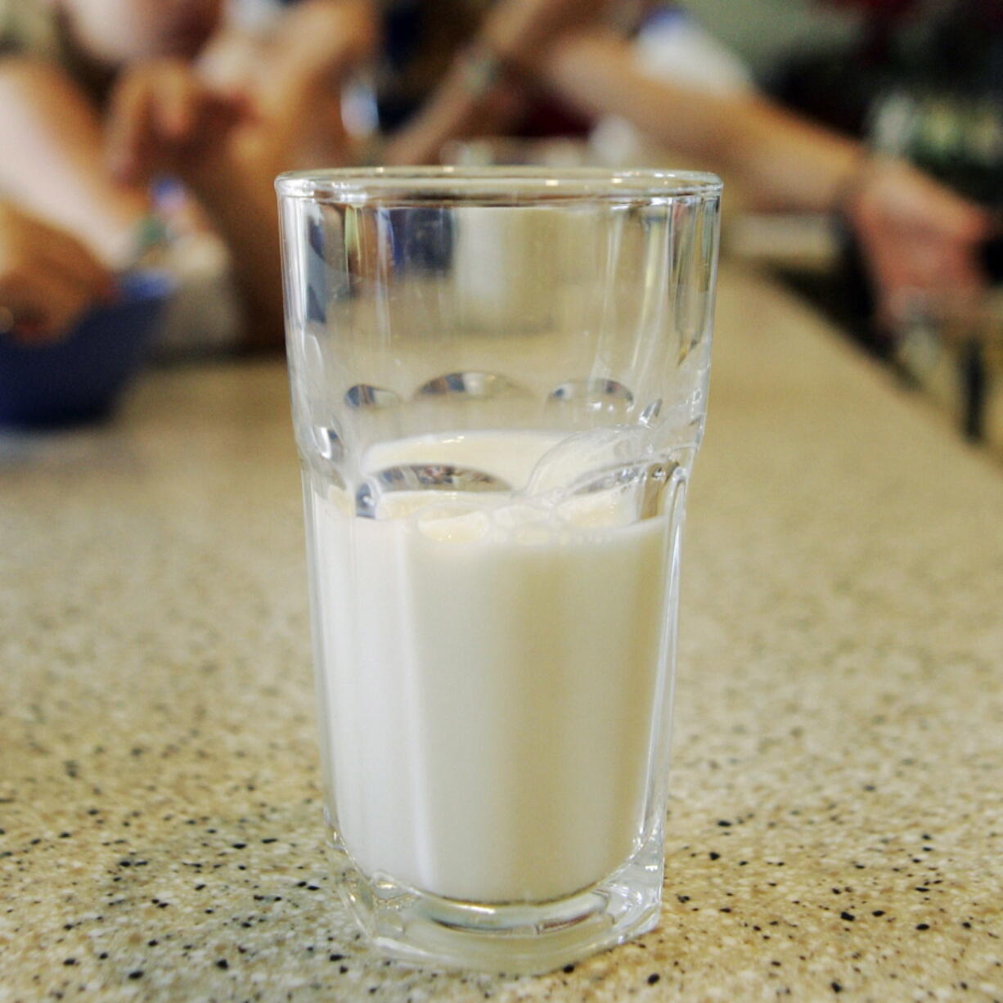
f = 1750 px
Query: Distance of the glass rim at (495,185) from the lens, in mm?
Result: That's 306mm.
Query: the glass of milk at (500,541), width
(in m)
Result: My estimate is 0.071m.
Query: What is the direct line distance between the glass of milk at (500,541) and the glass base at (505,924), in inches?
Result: Looks like 3.0in.
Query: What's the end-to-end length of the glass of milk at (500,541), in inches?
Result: I'd guess 5.9in.
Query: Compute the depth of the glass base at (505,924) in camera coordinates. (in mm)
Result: Roughly 335mm.
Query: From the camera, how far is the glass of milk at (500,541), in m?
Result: Maybe 0.319m.
